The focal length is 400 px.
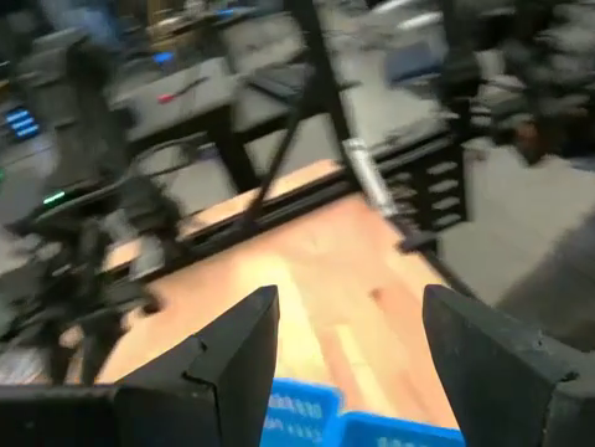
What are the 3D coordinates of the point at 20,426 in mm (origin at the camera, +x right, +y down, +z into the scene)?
(-25, 18, 37)

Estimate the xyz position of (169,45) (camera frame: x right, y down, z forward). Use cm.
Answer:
(-104.5, -145.3, 332.7)

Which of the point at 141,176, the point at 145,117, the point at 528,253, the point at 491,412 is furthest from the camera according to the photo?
the point at 528,253

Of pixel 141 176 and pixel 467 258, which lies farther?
pixel 467 258

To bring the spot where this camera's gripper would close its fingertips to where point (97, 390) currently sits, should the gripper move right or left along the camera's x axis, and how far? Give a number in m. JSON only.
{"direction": "left", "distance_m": 0.033}

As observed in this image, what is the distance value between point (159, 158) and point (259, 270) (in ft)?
1.778

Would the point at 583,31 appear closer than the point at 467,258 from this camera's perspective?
Yes

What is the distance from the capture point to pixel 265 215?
2.490 feet

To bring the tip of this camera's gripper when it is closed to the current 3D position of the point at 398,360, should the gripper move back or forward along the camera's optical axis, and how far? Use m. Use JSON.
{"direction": "forward", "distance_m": 0.344}

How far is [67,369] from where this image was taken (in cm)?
43.6

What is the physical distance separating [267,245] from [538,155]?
440mm

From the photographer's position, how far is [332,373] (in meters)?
0.469

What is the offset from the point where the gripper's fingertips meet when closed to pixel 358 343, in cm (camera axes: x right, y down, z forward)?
(6.1, 12.7, 38.0)

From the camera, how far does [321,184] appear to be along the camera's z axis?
0.788 meters

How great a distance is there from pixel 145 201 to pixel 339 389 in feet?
1.430

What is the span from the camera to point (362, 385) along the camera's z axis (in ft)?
1.455

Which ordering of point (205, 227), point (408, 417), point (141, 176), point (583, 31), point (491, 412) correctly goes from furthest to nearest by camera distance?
point (205, 227) → point (141, 176) → point (583, 31) → point (408, 417) → point (491, 412)

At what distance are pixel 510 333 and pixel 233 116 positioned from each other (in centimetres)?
107.4

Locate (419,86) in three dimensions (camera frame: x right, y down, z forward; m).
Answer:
(0.618, -0.693, 2.007)

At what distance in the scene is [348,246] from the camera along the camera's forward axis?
0.641m

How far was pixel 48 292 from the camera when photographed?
1.384 ft

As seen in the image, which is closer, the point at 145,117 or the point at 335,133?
the point at 335,133

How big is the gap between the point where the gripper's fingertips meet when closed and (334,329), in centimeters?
42.9

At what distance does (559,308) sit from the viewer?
69.1 centimetres

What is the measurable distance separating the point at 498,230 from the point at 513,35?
134.0 cm

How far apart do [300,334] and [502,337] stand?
18.74 inches

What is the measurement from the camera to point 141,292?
425mm
